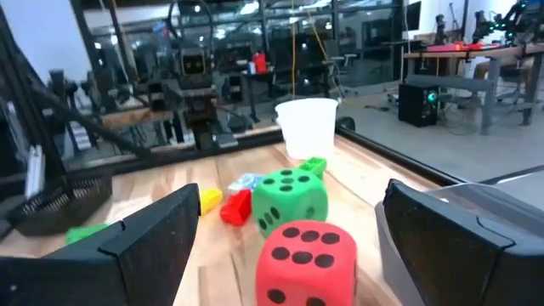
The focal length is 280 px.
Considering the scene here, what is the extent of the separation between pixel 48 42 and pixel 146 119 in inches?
92.93

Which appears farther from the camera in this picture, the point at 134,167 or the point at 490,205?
the point at 134,167

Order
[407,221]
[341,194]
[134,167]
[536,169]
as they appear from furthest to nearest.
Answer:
[536,169] → [134,167] → [341,194] → [407,221]

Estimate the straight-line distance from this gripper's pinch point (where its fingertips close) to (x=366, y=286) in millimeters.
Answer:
245

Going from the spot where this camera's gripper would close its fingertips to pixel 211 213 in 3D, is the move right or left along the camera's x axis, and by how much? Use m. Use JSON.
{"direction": "left", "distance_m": 0.111}

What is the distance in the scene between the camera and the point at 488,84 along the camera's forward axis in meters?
2.776

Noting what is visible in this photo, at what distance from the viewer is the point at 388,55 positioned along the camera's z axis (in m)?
4.876

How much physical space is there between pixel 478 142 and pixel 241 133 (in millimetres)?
2650

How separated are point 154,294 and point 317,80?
4803mm

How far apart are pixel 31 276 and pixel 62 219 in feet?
1.710

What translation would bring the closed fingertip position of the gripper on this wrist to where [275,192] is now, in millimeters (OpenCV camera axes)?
(-4, 35, 240)

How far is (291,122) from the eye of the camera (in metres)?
0.619

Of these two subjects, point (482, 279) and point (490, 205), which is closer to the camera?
point (482, 279)

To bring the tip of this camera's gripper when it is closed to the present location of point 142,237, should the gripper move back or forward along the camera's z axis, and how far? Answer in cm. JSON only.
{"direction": "back", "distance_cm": 4.3}

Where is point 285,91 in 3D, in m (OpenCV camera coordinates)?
(0.240, -0.946, 4.460)

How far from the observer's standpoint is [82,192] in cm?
58.0

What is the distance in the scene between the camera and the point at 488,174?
200.4cm

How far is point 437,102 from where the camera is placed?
10.232 feet

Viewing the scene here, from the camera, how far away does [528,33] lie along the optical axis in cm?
275.5

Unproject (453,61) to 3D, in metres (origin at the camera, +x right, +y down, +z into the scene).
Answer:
(2.165, -1.044, 3.227)

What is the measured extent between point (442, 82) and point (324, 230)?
3450 mm

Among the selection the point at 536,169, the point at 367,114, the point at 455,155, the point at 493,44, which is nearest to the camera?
the point at 536,169

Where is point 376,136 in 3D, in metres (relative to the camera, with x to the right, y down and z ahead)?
(1.158, -0.149, 3.018)

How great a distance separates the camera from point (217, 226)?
43.4 cm

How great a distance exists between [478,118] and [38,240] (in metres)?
3.913

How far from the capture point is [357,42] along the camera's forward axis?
15.458ft

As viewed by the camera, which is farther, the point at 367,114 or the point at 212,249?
the point at 367,114
